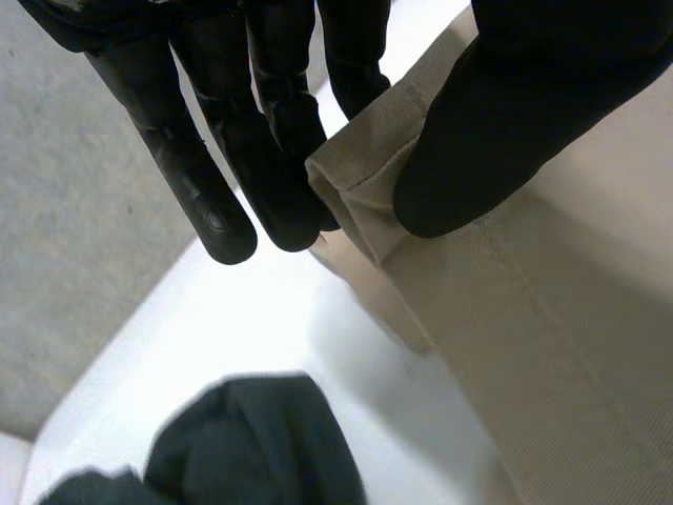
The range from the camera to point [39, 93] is 52.5 cm.
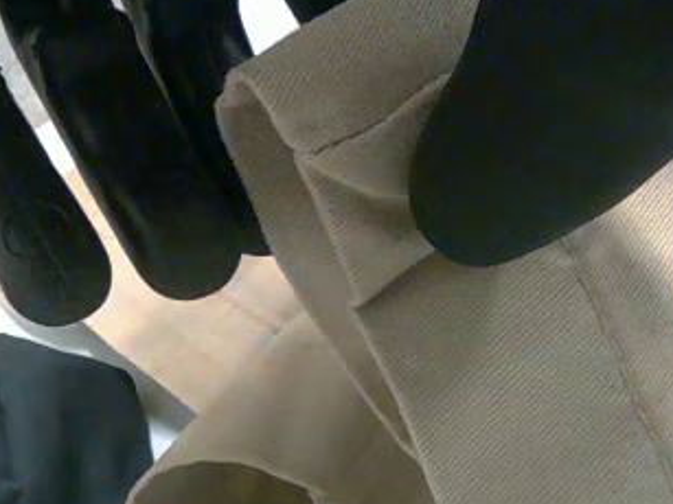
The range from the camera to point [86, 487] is 22.4 cm.
